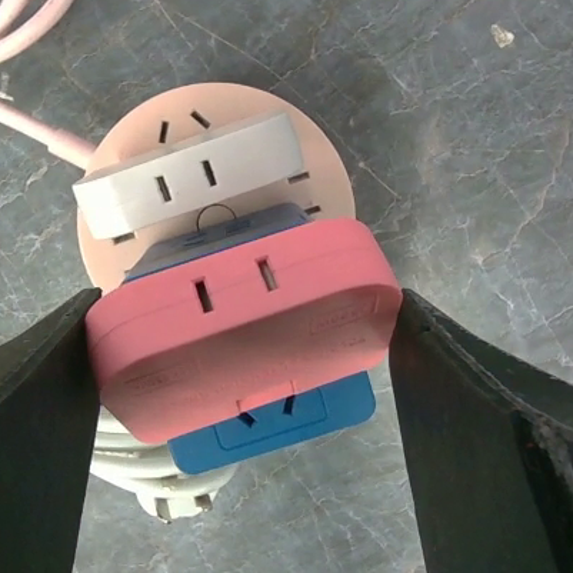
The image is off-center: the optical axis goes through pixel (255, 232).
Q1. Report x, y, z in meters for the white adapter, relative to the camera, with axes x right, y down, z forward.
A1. (-0.019, -0.013, 0.164)

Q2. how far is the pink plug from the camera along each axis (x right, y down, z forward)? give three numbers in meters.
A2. (-0.002, 0.021, 0.124)

